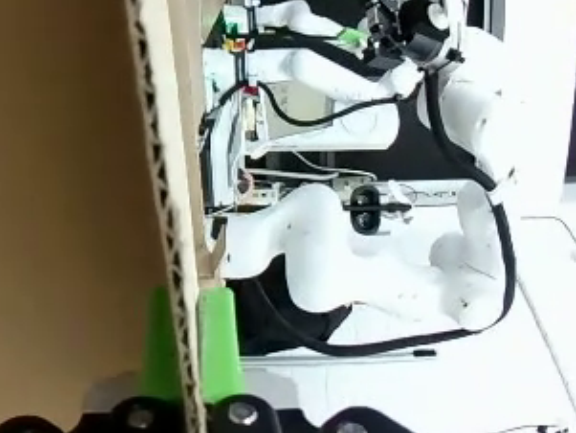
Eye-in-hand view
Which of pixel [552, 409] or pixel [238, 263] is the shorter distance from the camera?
pixel [238, 263]

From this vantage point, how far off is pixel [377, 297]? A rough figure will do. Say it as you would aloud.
one hundred twenty-five centimetres

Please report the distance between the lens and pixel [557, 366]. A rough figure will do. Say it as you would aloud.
three hundred ninety-three centimetres

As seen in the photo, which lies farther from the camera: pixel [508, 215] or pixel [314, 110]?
pixel [314, 110]

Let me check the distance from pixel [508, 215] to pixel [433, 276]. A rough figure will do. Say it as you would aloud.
twenty-four centimetres

